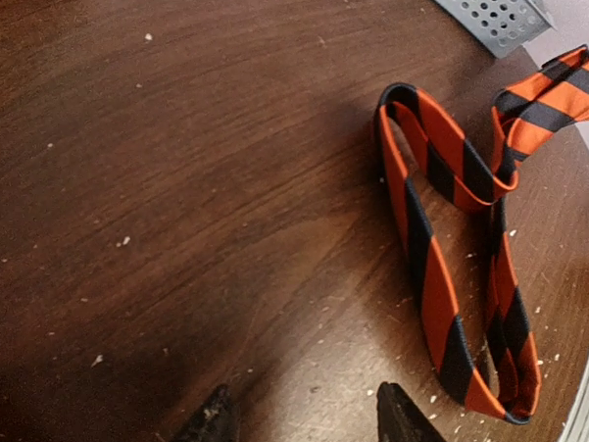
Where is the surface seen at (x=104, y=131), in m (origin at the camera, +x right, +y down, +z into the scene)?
(-0.085, -0.040, 0.127)

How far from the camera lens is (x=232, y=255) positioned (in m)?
0.13

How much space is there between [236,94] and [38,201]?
0.11m

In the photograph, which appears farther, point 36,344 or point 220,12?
point 220,12

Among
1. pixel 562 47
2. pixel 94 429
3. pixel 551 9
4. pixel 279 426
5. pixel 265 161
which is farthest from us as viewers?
pixel 562 47

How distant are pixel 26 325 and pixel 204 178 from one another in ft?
0.32

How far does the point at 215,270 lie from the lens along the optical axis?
128mm

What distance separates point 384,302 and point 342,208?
0.165 feet

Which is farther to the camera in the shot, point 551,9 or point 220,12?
point 551,9

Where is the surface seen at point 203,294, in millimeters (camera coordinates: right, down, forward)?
(-36, 29, 124)

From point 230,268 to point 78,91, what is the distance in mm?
113

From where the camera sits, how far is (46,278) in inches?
4.02

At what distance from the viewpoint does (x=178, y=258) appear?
0.409 feet

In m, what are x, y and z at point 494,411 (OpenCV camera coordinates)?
(0.096, 0.091, 0.120)

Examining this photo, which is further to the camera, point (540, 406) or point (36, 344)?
point (540, 406)

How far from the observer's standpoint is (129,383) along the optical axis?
0.10 m

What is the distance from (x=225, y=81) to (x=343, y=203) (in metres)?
0.09

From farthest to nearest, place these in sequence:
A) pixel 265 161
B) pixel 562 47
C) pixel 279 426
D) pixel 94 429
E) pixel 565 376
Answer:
pixel 562 47 > pixel 565 376 > pixel 265 161 > pixel 279 426 > pixel 94 429

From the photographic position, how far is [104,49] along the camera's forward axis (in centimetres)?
13.8

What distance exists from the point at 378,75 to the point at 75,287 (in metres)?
0.21

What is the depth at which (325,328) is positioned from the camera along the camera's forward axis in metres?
0.14

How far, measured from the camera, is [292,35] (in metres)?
0.19

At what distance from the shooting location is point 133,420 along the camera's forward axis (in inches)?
3.87
